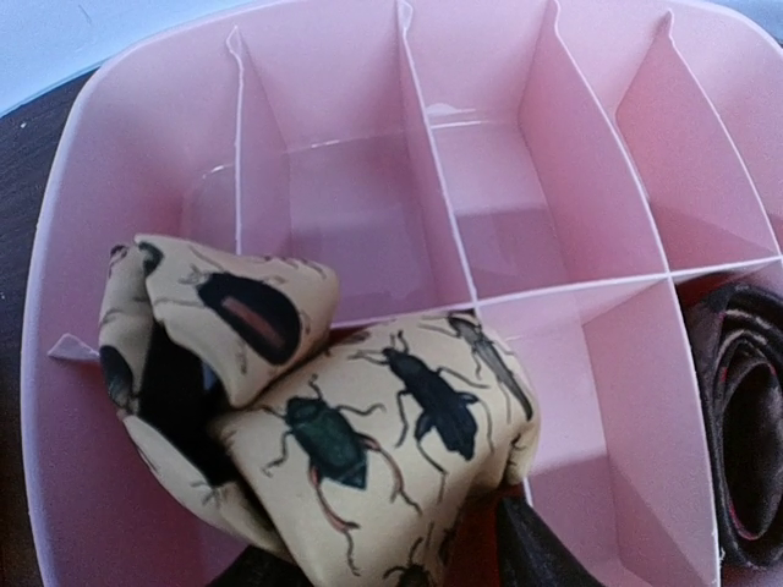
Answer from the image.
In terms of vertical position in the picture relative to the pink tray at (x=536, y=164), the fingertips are further down.
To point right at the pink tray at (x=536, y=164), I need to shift 60 mm right and 71 mm up.
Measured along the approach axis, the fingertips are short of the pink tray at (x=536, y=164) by 131 mm.
